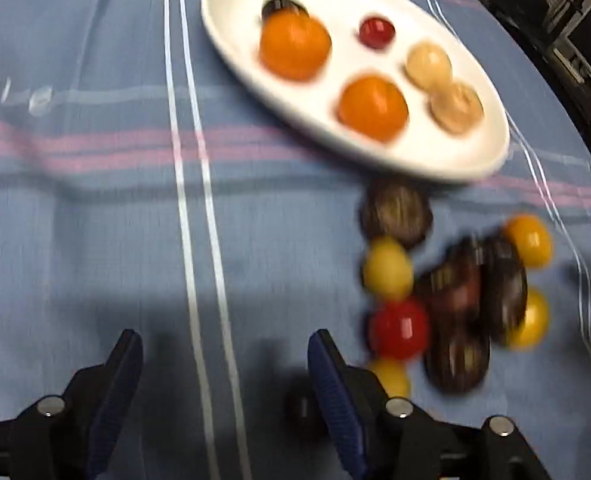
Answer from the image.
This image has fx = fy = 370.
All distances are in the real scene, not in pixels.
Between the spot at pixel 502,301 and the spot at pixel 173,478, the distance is 0.162 m.
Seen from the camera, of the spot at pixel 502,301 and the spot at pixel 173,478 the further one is the spot at pixel 502,301.
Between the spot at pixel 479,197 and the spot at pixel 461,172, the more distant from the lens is the spot at pixel 479,197.
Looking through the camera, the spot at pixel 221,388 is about 0.142 m away.
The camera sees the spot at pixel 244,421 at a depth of 0.139 m.
